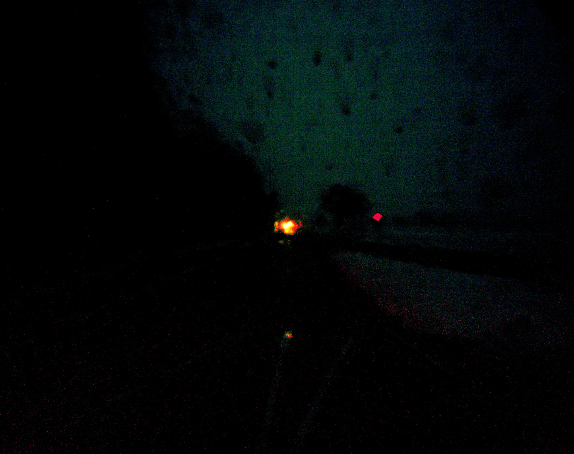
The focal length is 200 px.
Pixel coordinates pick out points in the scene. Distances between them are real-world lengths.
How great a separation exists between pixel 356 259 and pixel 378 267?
1649 mm

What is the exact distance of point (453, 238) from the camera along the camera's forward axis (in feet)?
51.1

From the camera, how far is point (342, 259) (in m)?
9.02

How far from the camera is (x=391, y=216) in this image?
18.4 meters

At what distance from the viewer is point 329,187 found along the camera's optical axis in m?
40.1

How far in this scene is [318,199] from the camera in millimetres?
46367

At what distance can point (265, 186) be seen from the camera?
47.6 metres

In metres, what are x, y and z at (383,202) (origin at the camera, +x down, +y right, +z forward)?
(-2.45, 8.84, 18.70)

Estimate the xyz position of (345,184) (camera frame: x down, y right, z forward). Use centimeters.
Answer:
(-755, 972, 3396)

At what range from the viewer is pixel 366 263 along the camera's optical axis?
783 cm

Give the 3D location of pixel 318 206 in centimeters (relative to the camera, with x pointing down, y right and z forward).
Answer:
(-498, 672, 4479)

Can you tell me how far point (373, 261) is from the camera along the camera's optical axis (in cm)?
835

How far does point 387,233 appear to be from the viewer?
22488 mm

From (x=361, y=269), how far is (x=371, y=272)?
2.04 feet
